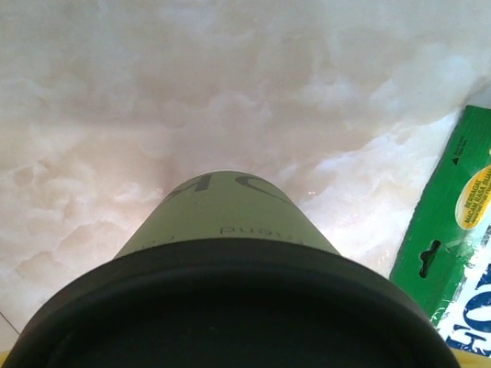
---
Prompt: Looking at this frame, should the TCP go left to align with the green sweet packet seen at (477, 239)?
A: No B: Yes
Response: A

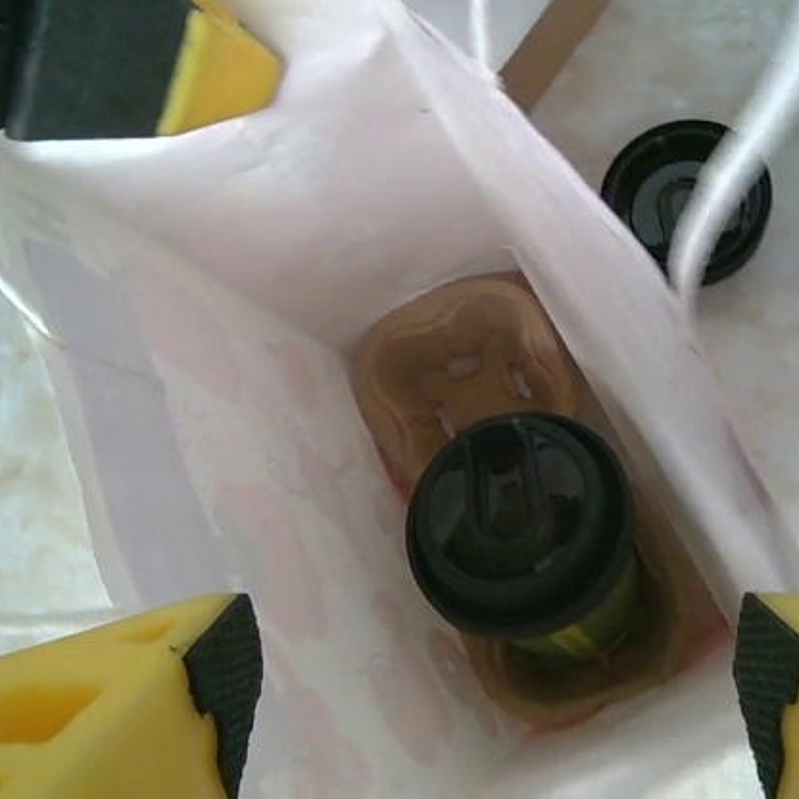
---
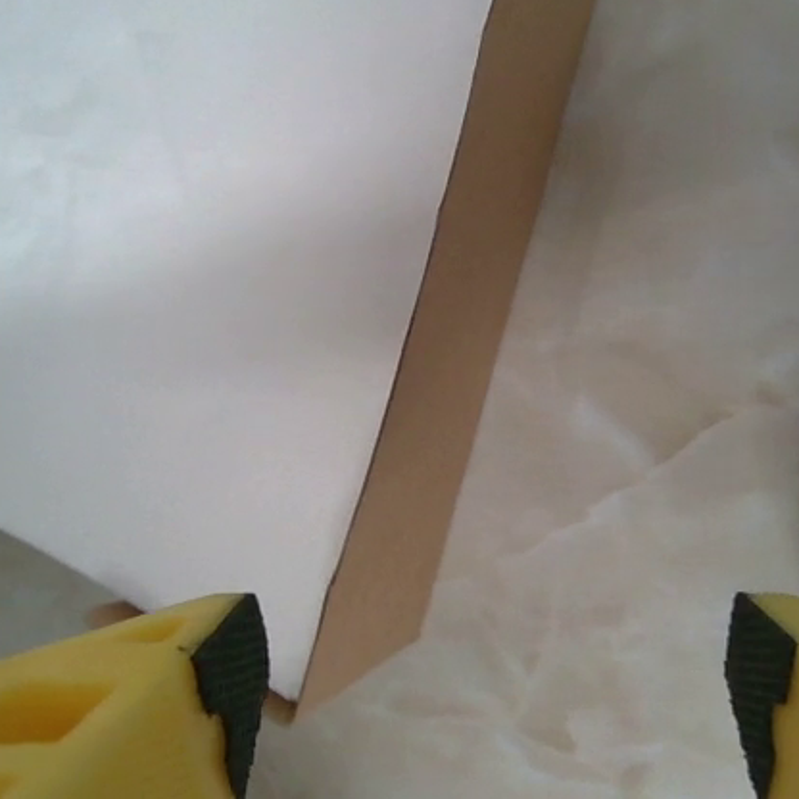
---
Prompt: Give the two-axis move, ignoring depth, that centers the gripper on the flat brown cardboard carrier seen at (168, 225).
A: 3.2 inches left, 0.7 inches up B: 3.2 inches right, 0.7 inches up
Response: A

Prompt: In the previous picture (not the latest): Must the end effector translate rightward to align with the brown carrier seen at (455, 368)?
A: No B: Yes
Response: A

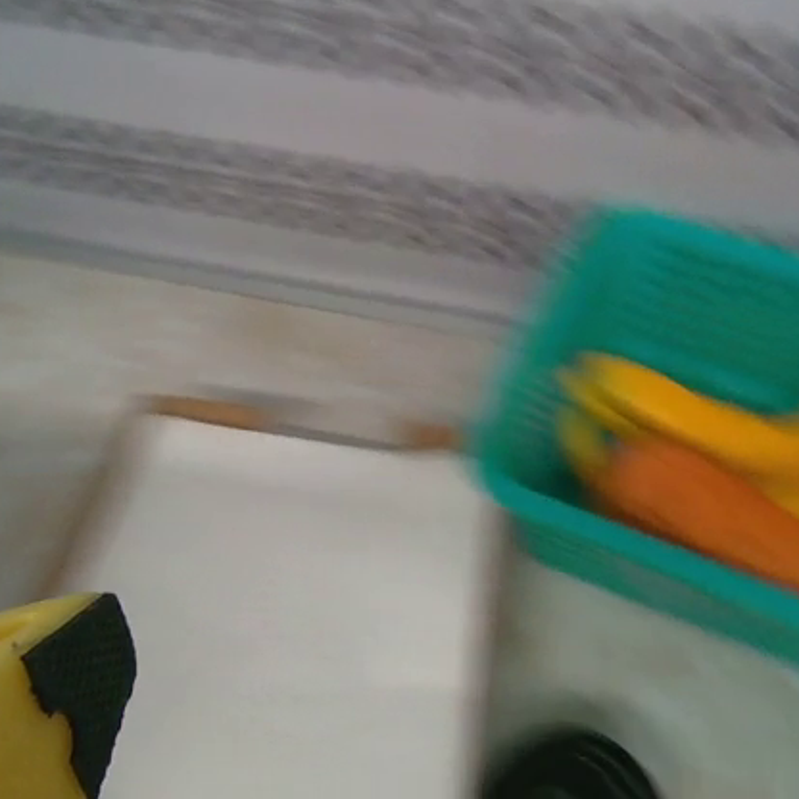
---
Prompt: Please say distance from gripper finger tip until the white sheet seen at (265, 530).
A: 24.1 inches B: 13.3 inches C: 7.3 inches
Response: B

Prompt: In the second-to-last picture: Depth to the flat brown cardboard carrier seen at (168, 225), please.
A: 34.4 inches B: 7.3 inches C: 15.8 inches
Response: B

